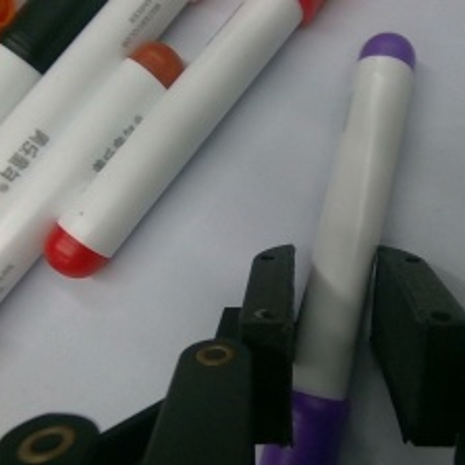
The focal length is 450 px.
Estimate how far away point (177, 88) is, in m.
0.11
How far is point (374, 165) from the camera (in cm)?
11.3
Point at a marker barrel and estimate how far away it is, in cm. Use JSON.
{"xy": [111, 206], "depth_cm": 10.9}
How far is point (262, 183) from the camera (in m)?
0.12
